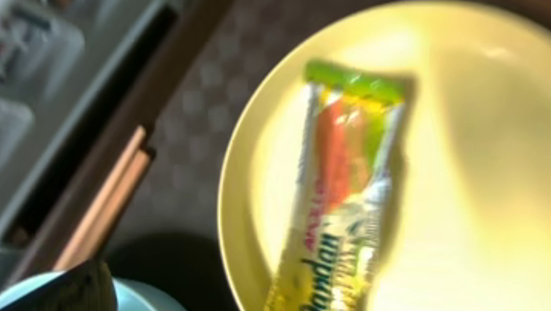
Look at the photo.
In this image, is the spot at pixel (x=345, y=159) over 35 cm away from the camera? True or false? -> False
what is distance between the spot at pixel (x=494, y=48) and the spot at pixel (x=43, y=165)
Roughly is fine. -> About 22 cm
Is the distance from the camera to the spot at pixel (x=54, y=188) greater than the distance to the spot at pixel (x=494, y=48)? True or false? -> True
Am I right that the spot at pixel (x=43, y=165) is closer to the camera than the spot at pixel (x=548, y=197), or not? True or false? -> False
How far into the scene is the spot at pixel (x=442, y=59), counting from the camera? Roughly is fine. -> About 22 cm
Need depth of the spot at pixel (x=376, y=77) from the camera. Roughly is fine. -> About 23 cm
